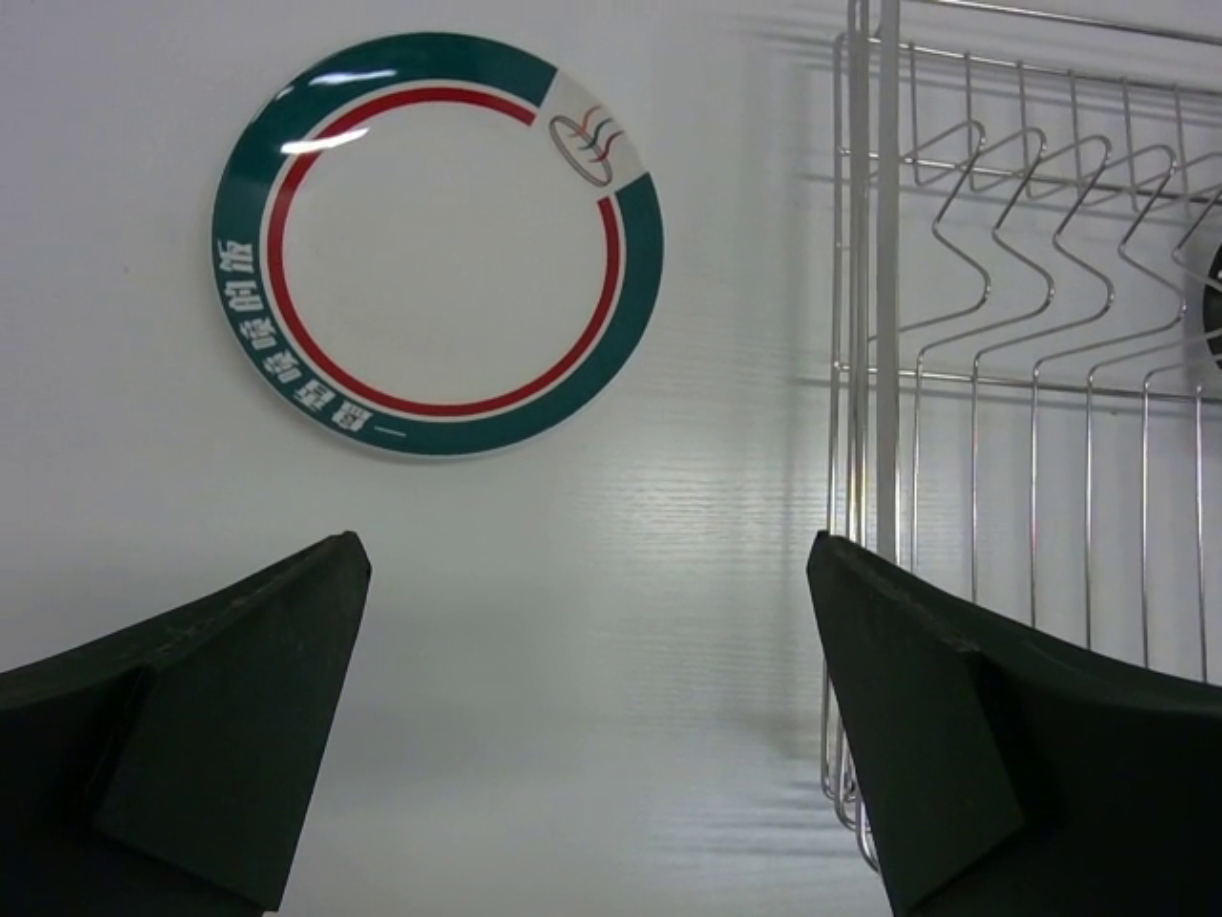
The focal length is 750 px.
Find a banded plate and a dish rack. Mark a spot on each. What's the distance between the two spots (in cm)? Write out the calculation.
Banded plate: at (436, 243), depth ~ 34.7 cm
Dish rack: at (883, 383), depth ~ 37.3 cm
Offset across the image ~ 22.6 cm
Depth offset = 37.3 - 34.7 = 2.6 cm
Straight-line distance = sqrt(offset across the image**2 + depth offset**2) = sqrt(22.6**2 + 2.6**2) = 22.7 cm
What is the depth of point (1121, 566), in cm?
37.7
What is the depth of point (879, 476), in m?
0.366
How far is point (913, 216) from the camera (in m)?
0.386
